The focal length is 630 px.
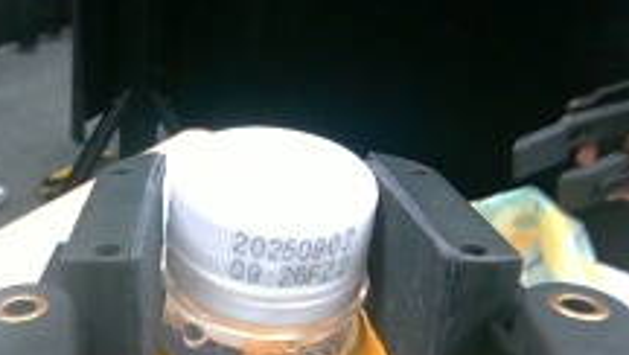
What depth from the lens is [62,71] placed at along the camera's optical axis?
8.077 ft

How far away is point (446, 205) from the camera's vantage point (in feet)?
0.285

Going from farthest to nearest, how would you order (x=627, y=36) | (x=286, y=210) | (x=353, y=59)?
(x=353, y=59)
(x=627, y=36)
(x=286, y=210)

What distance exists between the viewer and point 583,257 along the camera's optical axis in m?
0.394

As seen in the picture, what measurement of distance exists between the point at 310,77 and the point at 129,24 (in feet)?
1.611

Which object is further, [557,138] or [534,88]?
[534,88]

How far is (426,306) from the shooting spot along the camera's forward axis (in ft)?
0.261

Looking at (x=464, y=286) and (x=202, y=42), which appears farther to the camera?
(x=202, y=42)

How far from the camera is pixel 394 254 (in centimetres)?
9.0

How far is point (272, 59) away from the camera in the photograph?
1.457 m

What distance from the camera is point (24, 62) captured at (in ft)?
8.132

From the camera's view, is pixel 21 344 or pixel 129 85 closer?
pixel 21 344

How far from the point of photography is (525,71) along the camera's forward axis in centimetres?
115.0

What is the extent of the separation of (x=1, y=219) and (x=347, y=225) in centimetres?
171.2

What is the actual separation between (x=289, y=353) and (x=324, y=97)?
1330 millimetres

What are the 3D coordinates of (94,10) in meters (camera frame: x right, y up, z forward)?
(-0.526, 0.401, 1.481)

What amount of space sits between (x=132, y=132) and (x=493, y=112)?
95.5 cm

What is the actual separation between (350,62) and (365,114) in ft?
0.366

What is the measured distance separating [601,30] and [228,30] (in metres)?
0.785

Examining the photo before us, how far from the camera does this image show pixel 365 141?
137.4cm

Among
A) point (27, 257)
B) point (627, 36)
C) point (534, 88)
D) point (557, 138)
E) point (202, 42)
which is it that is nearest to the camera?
point (557, 138)

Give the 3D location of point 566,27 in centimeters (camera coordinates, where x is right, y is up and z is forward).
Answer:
(39.6, 23.7, 109.5)

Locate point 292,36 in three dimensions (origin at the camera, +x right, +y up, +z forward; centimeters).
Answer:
(-5.3, 30.5, 140.7)
